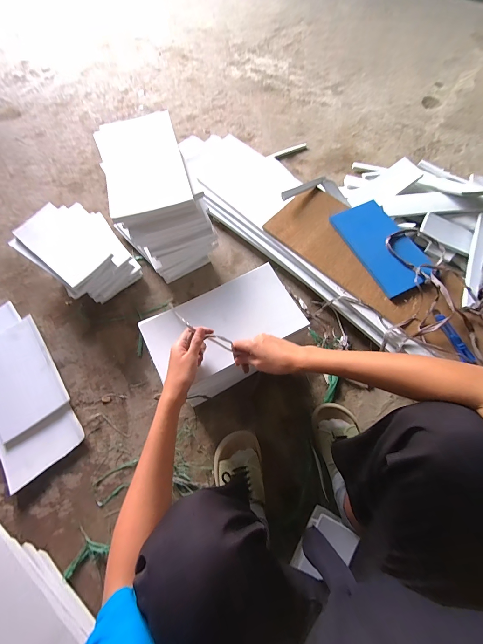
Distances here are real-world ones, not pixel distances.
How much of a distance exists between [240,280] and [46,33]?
2.022 meters

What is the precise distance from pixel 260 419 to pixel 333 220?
0.581 meters

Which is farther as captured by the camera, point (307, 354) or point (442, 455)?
point (307, 354)

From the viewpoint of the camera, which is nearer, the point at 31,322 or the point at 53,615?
the point at 53,615

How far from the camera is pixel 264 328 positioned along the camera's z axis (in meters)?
0.510

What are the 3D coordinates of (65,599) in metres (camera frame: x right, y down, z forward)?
(-0.322, 0.507, 0.494)

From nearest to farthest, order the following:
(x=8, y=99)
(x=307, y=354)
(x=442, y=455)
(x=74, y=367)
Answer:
(x=442, y=455)
(x=307, y=354)
(x=74, y=367)
(x=8, y=99)

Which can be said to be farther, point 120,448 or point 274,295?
point 120,448

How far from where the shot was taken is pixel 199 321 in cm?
50.4

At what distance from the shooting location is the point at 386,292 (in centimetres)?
67.9

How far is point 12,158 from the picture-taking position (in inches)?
42.40

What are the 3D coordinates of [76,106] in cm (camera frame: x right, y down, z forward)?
(-73.6, -96.3, 120.8)

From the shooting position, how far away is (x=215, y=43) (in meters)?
1.372

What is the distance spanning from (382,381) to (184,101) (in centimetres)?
140.8

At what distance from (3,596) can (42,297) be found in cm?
67.1

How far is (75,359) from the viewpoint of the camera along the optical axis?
0.715 m

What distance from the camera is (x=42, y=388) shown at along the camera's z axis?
0.651 meters

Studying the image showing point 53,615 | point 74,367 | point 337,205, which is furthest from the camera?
point 337,205

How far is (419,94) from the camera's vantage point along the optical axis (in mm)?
1154

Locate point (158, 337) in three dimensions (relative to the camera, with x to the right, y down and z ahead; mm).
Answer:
(-152, 28, 497)

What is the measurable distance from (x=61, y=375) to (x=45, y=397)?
0.063 meters

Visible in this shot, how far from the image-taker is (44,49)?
4.609 feet

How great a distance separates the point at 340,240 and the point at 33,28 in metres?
2.099
